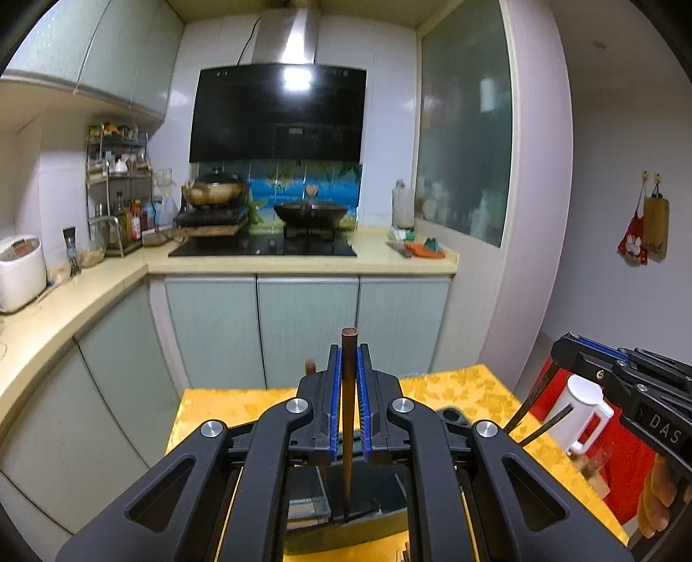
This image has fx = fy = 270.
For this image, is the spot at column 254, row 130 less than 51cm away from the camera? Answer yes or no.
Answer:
No
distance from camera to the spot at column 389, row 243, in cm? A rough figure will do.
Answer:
128
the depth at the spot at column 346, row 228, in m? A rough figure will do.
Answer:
1.46
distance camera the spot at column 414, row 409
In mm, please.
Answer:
76
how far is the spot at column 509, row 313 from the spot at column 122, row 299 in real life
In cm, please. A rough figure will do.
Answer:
129
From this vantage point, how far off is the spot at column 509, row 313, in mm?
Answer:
809
